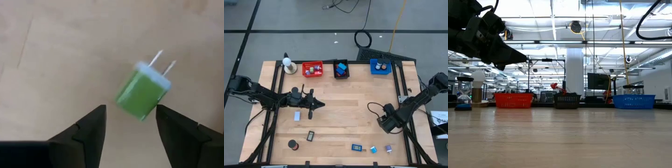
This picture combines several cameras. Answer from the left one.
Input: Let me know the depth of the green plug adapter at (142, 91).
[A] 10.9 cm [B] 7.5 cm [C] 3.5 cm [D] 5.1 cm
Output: A
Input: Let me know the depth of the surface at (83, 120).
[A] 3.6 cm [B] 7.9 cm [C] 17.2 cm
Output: B
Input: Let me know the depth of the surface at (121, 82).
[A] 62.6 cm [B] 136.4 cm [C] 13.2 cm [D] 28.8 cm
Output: C
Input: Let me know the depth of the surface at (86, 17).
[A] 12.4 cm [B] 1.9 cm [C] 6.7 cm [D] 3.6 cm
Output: A
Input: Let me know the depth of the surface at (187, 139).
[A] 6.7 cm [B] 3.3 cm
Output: A
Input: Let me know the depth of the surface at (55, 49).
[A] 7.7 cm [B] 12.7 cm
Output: B
